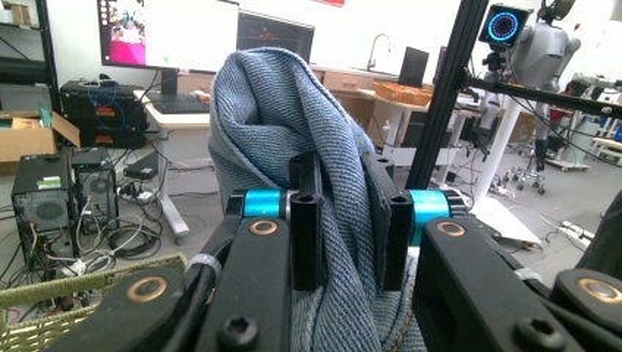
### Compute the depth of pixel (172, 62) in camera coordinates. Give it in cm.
151.5cm

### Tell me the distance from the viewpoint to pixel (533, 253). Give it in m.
2.038m

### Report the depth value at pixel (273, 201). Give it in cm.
9.1cm

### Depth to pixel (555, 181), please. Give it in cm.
366.1cm

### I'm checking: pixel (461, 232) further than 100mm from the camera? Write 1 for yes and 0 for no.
0

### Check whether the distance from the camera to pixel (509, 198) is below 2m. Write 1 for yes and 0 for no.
0

